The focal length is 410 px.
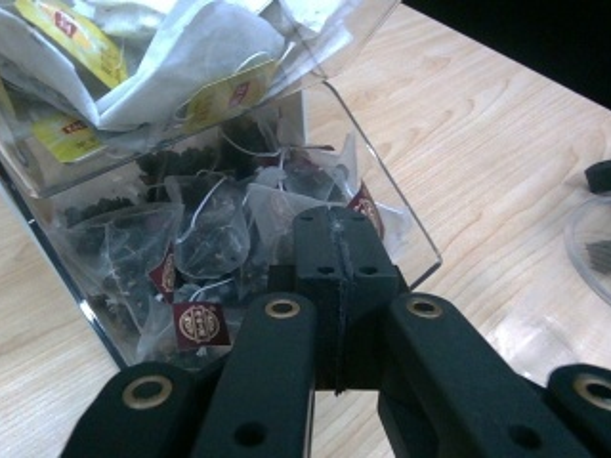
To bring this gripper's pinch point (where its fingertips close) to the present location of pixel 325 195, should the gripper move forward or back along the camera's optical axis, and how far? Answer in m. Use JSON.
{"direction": "forward", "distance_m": 0.067}

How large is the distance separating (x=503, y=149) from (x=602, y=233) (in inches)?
3.93

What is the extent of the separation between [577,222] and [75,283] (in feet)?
1.086

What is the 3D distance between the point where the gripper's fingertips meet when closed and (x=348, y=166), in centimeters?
7.5

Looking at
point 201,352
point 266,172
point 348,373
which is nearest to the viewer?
point 348,373

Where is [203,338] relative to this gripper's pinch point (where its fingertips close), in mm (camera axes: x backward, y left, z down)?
(-43, 45, 35)

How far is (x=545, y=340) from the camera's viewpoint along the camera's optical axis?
0.247 meters

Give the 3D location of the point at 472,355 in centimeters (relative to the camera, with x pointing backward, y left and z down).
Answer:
(-6.3, -2.5, 1.9)

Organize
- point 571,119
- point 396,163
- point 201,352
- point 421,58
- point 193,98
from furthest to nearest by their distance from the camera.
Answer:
point 421,58, point 571,119, point 396,163, point 201,352, point 193,98

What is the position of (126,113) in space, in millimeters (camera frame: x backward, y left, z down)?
(-100, 44, -29)

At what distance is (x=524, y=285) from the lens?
0.271 m

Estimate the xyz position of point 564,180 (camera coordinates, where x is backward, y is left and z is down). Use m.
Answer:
(-0.342, -0.209, -0.040)

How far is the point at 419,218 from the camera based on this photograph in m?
0.300

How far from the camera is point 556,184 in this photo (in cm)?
33.7

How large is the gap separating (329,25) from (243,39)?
1.44 inches

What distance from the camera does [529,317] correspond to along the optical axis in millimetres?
257

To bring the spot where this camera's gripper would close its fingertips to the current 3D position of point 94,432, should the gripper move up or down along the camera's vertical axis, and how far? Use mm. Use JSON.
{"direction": "down", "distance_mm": 19}

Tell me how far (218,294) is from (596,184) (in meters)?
0.312

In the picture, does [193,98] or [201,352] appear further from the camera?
[201,352]

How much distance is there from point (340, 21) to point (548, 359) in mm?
217

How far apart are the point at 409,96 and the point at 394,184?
13.1 cm

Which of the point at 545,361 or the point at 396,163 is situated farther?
the point at 396,163

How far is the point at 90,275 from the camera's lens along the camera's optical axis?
0.153 m

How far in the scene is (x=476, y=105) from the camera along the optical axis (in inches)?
15.67

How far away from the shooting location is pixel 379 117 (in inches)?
14.67

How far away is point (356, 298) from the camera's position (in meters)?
0.083
